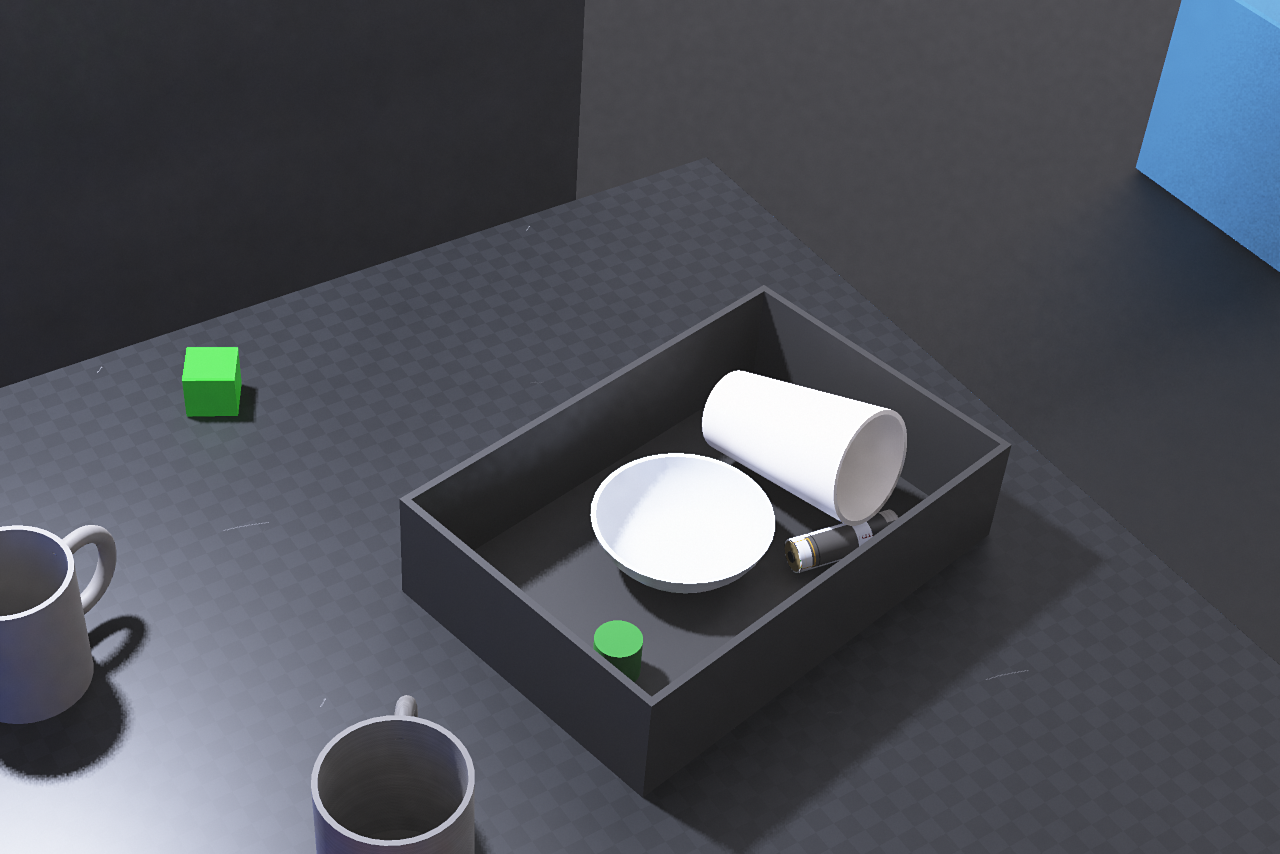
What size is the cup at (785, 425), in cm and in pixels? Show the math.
Physical span ≈ 12.5 cm
Opposite edges: (713, 389), (897, 481)
Apparent span = √((897 - 713)² + (481 - 389)²) = 206 px
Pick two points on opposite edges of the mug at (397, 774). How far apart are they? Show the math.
Physical span ≈ 7.7 cm
Opposite edges: (312, 774), (474, 774)
Apparent span = 474 - 312 = 162 px
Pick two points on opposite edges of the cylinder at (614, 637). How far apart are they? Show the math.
Physical span ≈ 2.9 cm
Opposite edges: (600, 626), (640, 658)
Apparent span = √((640 - 600)² + (658 - 626)²) = 51 px
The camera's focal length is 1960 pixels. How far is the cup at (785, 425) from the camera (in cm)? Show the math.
Distance = focal length × physical span / apparent span = 1960 × 12.5 / 206 = 118.9 cm
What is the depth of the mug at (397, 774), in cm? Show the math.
Distance = focal length × physical span / apparent span = 1960 × 7.7 / 162 = 93.2 cm
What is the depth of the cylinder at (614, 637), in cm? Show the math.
Distance = focal length × physical span / apparent span = 1960 × 2.9 / 51 = 111.5 cm
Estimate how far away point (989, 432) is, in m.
1.166
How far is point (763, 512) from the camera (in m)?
1.169
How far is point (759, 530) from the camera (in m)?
1.167
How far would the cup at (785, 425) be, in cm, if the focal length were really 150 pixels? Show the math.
Distance = focal length × physical span / apparent span = 150 × 12.5 / 206 = 9.1 cm
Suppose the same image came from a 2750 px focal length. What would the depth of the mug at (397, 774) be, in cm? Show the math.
Distance = focal length × physical span / apparent span = 2750 × 7.7 / 162 = 130.7 cm
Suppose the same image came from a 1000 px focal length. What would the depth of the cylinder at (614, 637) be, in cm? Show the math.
Distance = focal length × physical span / apparent span = 1000 × 2.9 / 51 = 56.9 cm
